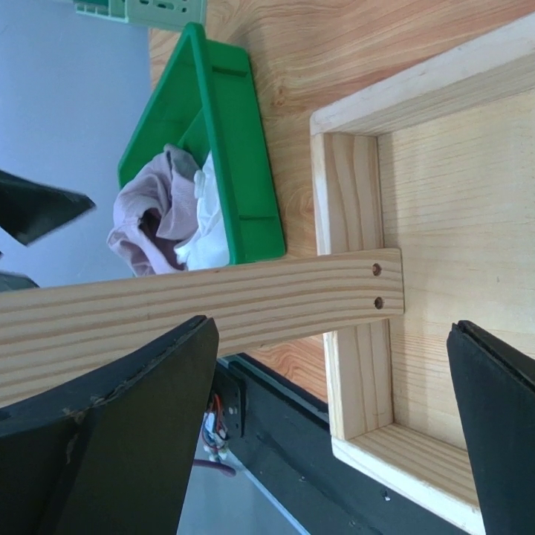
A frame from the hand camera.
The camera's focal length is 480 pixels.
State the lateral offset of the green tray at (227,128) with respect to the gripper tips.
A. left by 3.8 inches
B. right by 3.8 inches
A
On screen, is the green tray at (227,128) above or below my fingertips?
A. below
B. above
B
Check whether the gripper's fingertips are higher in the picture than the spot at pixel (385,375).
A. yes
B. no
A
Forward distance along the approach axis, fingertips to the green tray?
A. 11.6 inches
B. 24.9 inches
A
